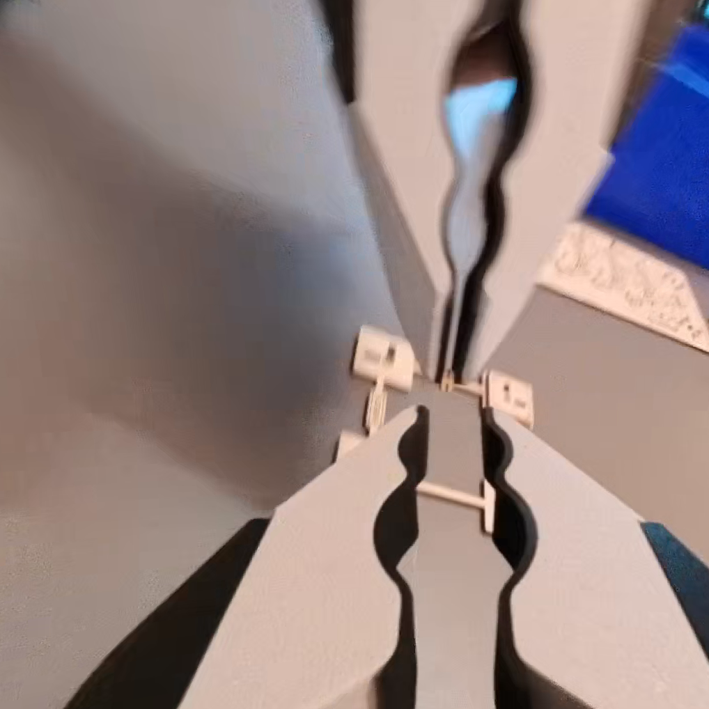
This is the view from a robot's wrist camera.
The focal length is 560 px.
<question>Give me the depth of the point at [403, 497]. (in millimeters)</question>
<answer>I'd estimate 99 millimeters.</answer>
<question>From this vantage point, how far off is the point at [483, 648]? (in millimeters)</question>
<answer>Estimated at 164 millimeters.</answer>
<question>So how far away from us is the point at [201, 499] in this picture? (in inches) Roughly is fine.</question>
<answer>The camera is 7 inches from the point at [201, 499].</answer>
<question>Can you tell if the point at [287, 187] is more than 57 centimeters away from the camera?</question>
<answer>No</answer>
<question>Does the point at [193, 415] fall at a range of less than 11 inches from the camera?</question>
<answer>Yes</answer>
